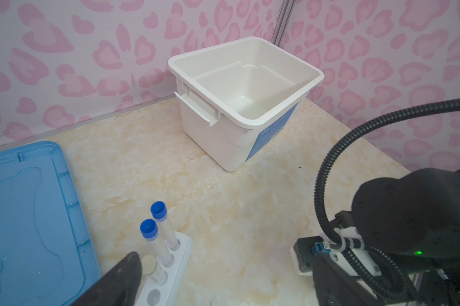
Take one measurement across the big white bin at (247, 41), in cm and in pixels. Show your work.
Physical size ≈ 34.2 cm
Edges: (187, 134), (272, 44)
Size in pixels = sqrt((272 - 187)^2 + (134 - 44)^2) = 124 px
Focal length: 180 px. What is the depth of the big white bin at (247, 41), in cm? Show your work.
Distance = focal length * physical size / size in pixels = 180 * 34.2 / 124 = 49.6 cm
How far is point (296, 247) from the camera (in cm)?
21.9
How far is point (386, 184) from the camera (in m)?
0.155
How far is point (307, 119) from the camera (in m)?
0.631
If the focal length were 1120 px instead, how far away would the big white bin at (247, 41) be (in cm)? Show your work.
Distance = focal length * physical size / size in pixels = 1120 * 34.2 / 124 = 308.9 cm
